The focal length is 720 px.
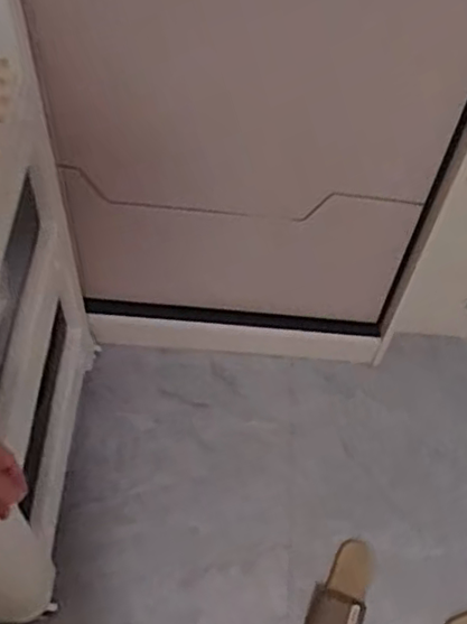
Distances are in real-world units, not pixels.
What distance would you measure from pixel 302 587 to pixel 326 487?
0.199m

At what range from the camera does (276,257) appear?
4.404 feet

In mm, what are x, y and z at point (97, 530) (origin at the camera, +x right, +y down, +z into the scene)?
(-252, 407, 1334)

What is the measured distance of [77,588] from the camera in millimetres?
1285

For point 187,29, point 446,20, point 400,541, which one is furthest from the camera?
point 400,541

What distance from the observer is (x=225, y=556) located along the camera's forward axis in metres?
1.333

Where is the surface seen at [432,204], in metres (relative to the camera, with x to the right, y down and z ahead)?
(0.337, -0.180, 1.213)

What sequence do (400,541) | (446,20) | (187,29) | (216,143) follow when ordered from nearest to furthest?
1. (446,20)
2. (187,29)
3. (216,143)
4. (400,541)

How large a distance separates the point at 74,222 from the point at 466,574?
96.1 cm

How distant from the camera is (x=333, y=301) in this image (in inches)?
55.78

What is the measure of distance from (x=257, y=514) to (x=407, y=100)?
791mm

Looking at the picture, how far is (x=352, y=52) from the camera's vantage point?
3.382 ft

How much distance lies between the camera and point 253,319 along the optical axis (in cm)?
146.5

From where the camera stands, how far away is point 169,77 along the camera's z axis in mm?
1139

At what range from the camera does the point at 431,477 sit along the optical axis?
4.589ft

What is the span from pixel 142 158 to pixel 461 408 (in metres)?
0.824

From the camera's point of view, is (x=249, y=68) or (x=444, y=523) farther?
(x=444, y=523)

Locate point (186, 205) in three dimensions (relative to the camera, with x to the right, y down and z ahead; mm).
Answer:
(-78, -179, 1265)

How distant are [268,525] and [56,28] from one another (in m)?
0.910

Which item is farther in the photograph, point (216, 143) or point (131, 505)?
point (131, 505)

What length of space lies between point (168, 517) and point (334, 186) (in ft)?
2.248

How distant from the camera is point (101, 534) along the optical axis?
133.1cm

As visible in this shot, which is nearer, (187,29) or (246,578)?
(187,29)
